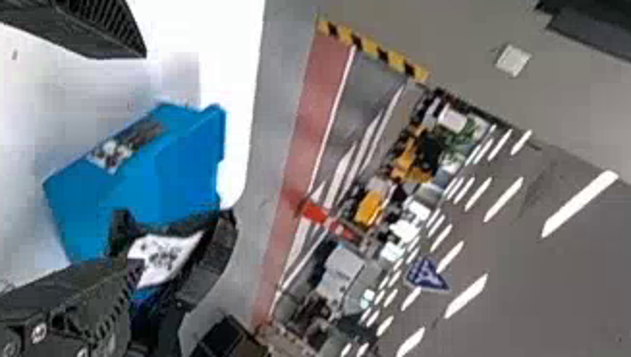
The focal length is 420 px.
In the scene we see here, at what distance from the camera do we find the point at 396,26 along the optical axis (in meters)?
2.44

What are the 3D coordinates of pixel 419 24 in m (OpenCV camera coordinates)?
(0.590, -0.882, 2.373)

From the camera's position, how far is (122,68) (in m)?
0.43

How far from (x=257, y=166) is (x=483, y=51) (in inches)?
72.24

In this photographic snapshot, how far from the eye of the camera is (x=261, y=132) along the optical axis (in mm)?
3005

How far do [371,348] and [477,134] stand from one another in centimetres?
549.2

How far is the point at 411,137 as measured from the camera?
9671 mm

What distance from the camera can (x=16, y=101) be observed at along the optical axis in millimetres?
343

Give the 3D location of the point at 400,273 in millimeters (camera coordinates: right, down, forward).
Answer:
(1640, 1840, 8362)

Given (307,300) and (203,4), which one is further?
(307,300)

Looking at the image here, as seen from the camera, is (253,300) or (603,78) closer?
(603,78)

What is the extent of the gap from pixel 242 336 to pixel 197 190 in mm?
4123

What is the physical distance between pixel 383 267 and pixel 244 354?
4705mm

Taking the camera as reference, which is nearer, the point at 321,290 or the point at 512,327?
the point at 512,327

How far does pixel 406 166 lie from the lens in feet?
30.79

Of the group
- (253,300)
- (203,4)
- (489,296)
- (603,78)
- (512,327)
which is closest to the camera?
(203,4)

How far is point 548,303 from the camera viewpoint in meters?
4.03

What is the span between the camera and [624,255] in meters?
3.51

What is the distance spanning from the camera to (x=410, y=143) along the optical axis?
9600mm

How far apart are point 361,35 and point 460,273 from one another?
4.66 metres

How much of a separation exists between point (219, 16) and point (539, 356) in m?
4.17

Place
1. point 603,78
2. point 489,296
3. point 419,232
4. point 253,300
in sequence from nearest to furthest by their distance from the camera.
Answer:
point 603,78, point 489,296, point 253,300, point 419,232

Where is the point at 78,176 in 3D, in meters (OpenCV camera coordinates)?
(-0.244, -0.002, 0.413)
